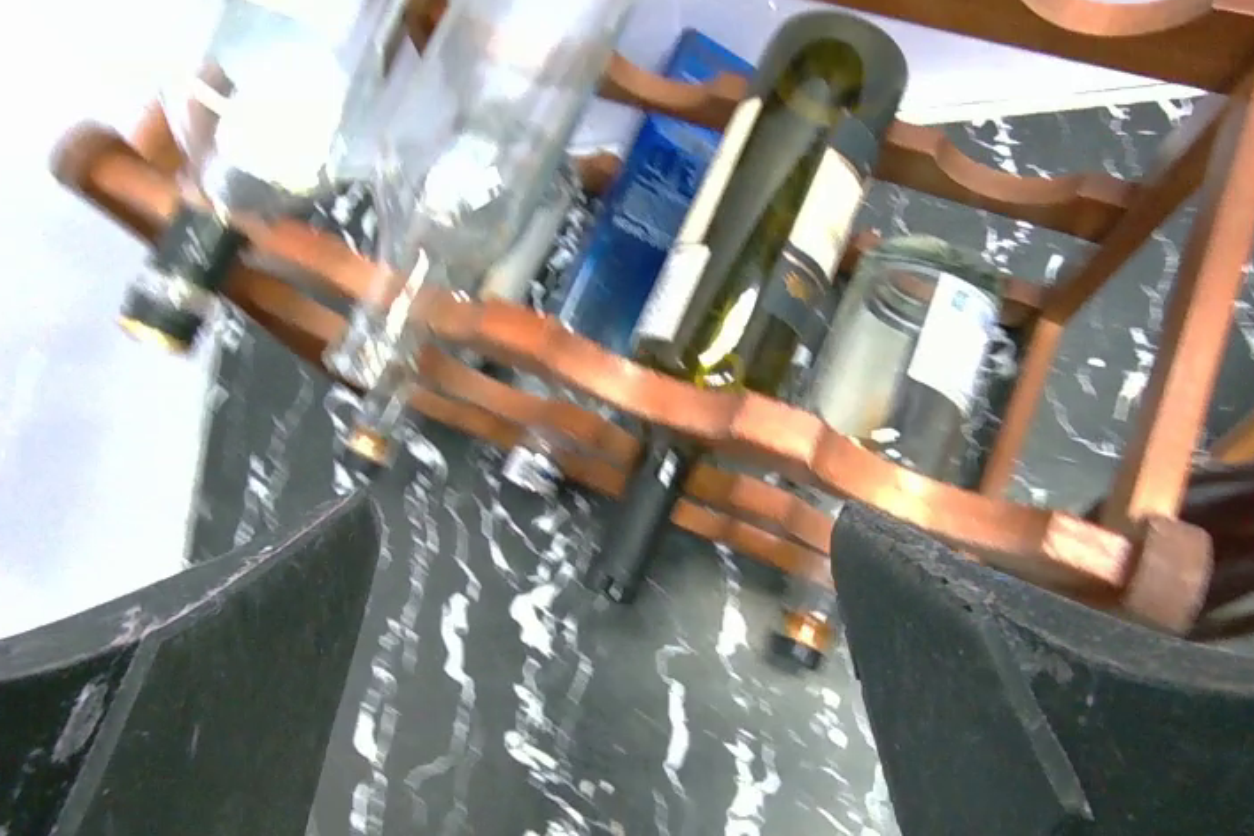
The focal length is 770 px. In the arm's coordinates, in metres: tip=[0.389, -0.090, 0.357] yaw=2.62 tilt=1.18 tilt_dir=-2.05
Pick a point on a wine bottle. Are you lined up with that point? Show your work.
Wine bottle: at (764, 234)
Where the gripper would land if lowered vertically: (660, 611)
Gap right in the image ≈ 0.054 m
Gap up in the image ≈ 0.149 m
Image right, in the arm's axes = (cos(yaw), sin(yaw)) = (cos(2.62), sin(2.62)) = (-0.867, 0.498)
Image up, in the arm's axes = (-sin(yaw), cos(yaw)) = (-0.498, -0.867)
Move = gap right * image right + gap up * image up = 0.054 * (-0.867, 0.498) + 0.149 * (-0.498, -0.867) = (-0.121, -0.102) m
Goal = tip + move = (0.389, -0.090) + (-0.121, -0.102) = (0.268, -0.192) m
Length of the move = sqrt((-0.121)^2 + (-0.102)^2) = 0.158 m
Lined up (within 0.02 m)? 0.158 >= 0.02, so no
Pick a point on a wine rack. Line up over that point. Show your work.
Wine rack: at (1228, 39)
Where the gripper would land if lowered vertically: (660, 611)
Gap right in the image ≈ 0.217 m
Gap up in the image ≈ 0.186 m
Image right, in the arm's axes = (cos(yaw), sin(yaw)) = (cos(2.62), sin(2.62)) = (-0.867, 0.498)
Image up, in the arm's axes = (-sin(yaw), cos(yaw)) = (-0.498, -0.867)
Move = gap right * image right + gap up * image up = 0.217 * (-0.867, 0.498) + 0.186 * (-0.498, -0.867) = (-0.281, -0.053) m
Goal = tip + move = (0.389, -0.090) + (-0.281, -0.053) = (0.108, -0.143) m
Length of the move = sqrt((-0.281)^2 + (-0.053)^2) = 0.286 m
Lined up already (within 0.02 m)? 0.286 >= 0.02, so no
